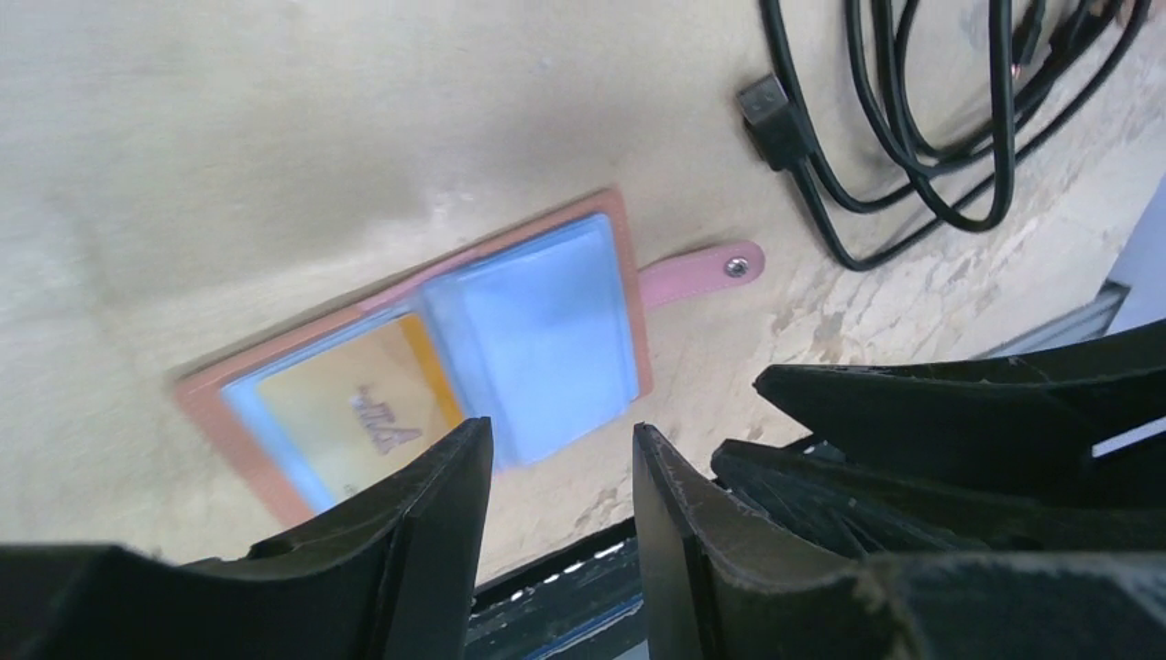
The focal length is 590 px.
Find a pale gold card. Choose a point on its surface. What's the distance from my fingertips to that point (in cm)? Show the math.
Where the fingertips would meet: pixel (560, 432), depth ≈ 14.8 cm
Pale gold card: pixel (362, 404), depth ≈ 20.6 cm
Ahead = object depth - fingertip depth = 20.6 - 14.8 = 5.8 cm
Right of the fingertips ≈ -7.3 cm
Down from the fingertips ≈ 0.0 cm
Total distance = √(ahead² + right² + down²) = √(5.8² + (-7.3)² + 0.0²) = 9.3 cm
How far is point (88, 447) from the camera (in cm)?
17.1
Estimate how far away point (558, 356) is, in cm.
23.7
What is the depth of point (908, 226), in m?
0.333
